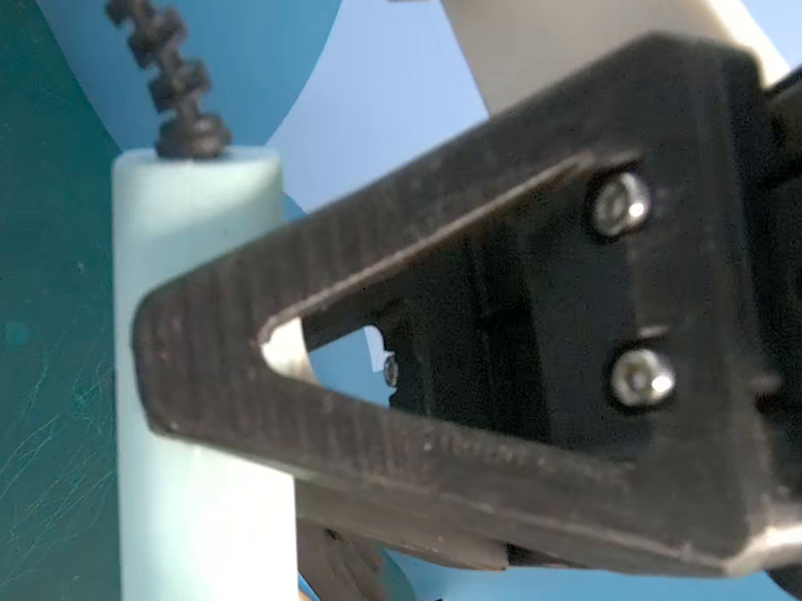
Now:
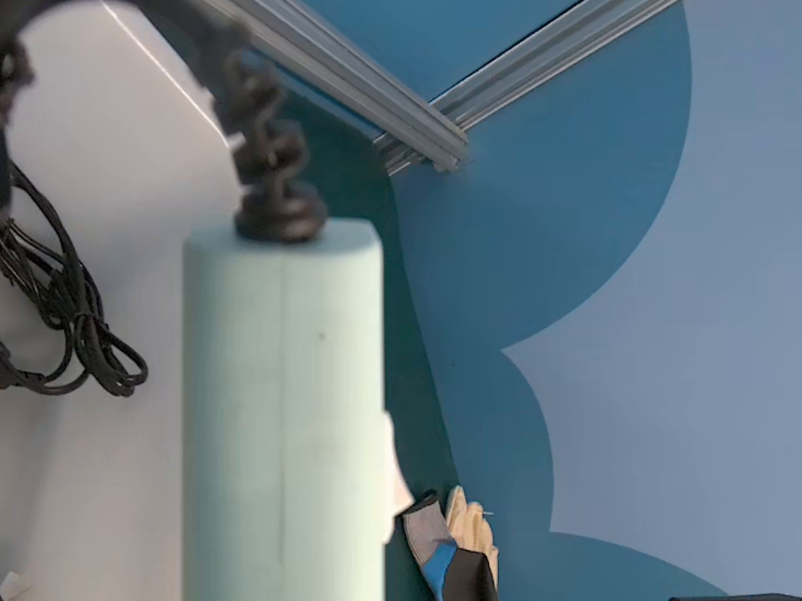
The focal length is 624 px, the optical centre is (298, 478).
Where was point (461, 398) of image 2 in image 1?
hidden
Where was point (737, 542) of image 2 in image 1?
hidden
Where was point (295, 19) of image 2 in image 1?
out of view
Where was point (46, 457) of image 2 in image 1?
out of view
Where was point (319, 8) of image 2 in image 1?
out of view
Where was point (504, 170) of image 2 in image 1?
out of view
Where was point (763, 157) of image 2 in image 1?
out of view
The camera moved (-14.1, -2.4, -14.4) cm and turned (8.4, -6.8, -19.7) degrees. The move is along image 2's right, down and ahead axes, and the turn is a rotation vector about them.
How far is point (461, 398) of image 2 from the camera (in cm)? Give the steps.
Match in image 1: hidden, so can't triangulate
Depth by eye ≈ 76.8 cm
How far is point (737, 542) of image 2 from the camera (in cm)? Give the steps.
Match in image 1: hidden, so can't triangulate
Depth by eye ≈ 63.9 cm
